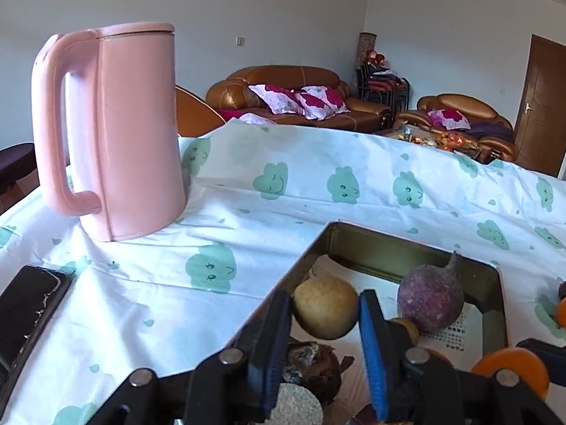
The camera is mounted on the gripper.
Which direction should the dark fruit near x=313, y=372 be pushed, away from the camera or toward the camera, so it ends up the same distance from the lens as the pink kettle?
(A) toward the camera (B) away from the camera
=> (B) away from the camera
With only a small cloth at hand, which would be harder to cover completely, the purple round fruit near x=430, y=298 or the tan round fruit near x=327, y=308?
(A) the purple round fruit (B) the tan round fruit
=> (A) the purple round fruit
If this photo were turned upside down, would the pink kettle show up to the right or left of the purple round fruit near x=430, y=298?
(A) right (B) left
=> (A) right
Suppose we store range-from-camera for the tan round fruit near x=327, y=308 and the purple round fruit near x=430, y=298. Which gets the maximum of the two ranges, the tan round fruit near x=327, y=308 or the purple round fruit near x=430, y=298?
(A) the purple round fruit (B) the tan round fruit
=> (A) the purple round fruit
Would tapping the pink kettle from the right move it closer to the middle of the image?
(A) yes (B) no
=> (B) no
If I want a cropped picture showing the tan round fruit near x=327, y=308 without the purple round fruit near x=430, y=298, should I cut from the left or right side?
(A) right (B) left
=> (A) right
